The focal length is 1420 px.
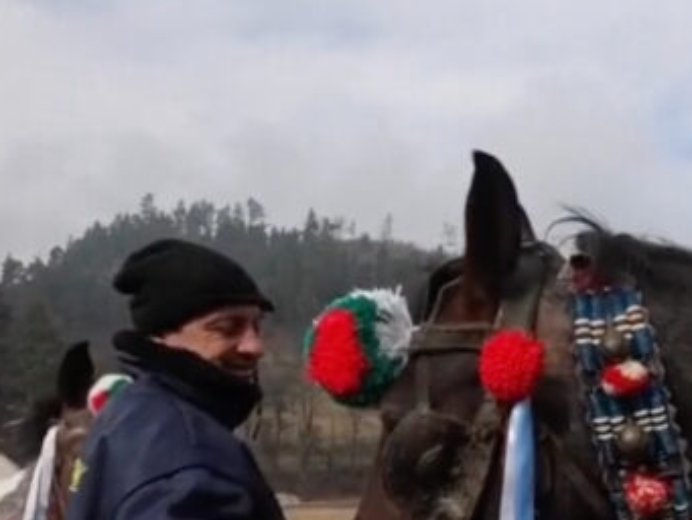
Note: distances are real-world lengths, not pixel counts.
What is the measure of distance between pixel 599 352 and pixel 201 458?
82 cm

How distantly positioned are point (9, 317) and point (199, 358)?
70371mm

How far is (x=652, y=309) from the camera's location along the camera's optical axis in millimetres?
2762

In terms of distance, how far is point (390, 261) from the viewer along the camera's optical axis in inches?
172

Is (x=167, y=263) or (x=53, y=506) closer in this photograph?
(x=167, y=263)

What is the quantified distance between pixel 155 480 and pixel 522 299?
80 centimetres

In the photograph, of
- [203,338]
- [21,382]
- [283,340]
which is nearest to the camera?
[203,338]

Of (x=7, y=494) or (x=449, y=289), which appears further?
(x=7, y=494)

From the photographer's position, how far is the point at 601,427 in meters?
2.63

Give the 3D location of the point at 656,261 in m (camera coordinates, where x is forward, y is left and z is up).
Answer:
(2.89, -0.64, 0.00)

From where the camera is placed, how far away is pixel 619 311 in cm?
270

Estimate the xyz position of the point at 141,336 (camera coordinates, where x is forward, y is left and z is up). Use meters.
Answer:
(3.21, 0.46, -0.17)

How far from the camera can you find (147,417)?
296 centimetres

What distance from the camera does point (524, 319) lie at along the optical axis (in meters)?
2.72

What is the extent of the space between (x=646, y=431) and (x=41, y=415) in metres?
5.97

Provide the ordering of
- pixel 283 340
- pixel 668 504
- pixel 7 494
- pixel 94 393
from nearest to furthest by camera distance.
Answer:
1. pixel 668 504
2. pixel 283 340
3. pixel 94 393
4. pixel 7 494

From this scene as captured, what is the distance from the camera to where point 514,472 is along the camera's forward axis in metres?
2.60

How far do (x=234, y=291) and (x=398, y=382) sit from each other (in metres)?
0.58

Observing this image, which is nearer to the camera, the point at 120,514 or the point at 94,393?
the point at 120,514

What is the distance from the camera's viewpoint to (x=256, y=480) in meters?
3.03

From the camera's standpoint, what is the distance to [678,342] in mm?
2758

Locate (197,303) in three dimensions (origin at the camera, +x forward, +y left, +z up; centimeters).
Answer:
(318, 33, -10)

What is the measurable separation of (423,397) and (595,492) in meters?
0.38
